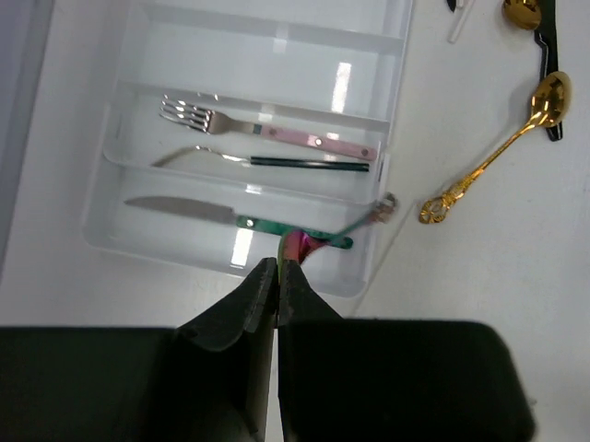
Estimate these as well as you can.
### Report the depth value at point <535, 121>.
34.3 cm.

### How far away does point <556, 348> sit from the point where this was shot?
34.7 cm.

### Distance of point <569, 198> from camera < 70 cm? Answer yes or no.
Yes.

### Find the depth of point <380, 151>.
35.4 cm.

### does point <74, 66> exceed 16 cm in distance from the camera
Answer yes or no.
Yes.

